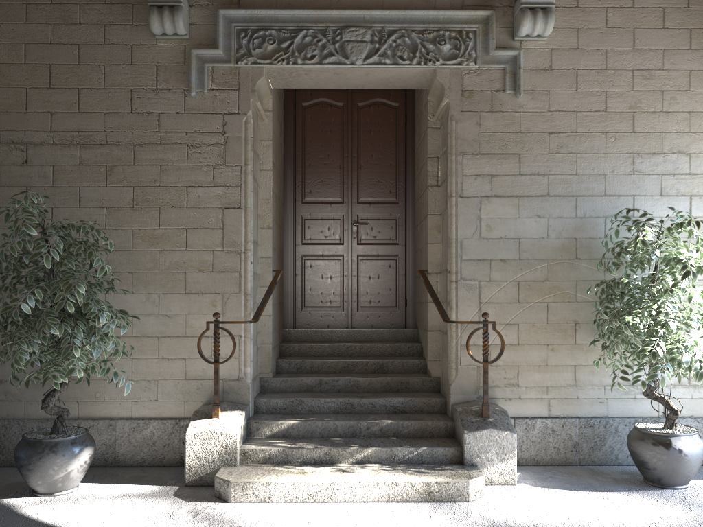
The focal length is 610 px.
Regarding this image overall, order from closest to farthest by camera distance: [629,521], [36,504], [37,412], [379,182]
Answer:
[629,521] < [36,504] < [37,412] < [379,182]

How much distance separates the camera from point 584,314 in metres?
3.88

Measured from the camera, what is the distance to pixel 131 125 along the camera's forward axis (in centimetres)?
386

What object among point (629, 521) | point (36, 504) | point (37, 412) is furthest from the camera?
point (37, 412)

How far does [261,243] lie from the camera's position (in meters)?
4.26

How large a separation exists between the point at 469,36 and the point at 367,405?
2.46 meters

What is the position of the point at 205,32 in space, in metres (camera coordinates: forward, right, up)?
(3.87, -0.93, 1.65)

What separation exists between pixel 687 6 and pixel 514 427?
2.92m

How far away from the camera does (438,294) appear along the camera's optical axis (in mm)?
4266

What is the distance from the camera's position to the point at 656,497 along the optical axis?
3257 millimetres

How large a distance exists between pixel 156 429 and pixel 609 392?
9.48 feet

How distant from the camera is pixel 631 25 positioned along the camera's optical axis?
154 inches

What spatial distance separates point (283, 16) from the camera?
12.7ft

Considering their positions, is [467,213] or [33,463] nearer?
[33,463]

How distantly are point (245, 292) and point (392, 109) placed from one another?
220cm

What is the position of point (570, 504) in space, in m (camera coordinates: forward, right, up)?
(3.14, 1.13, -1.10)

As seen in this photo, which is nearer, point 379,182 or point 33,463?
point 33,463

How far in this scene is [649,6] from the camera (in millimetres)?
3904

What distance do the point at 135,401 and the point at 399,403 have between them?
5.55 ft

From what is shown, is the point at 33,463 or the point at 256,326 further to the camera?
the point at 256,326

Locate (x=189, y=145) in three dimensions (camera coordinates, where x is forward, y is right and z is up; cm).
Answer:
(387, -103, 93)

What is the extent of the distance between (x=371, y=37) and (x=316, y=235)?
5.62 ft

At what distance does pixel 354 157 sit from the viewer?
5069 mm
